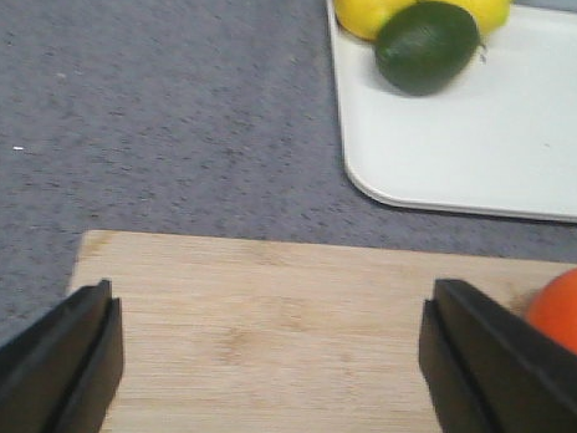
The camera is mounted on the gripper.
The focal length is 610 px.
Which has the lower depth value, point (182, 166) or point (256, 59)? Point (182, 166) is closer to the camera.
Which one is more in the foreground, point (260, 280) or point (445, 239)? Point (260, 280) is the nearer one.
Find the distance between point (34, 74) and the camera. (in mm) I'd say 411 millimetres.
Which one is less deep in the scene, point (207, 412) or point (399, 82)? That's point (207, 412).
Could you work out the distance between point (207, 412) and point (445, 239), in mm? My estimate is 187 millimetres.
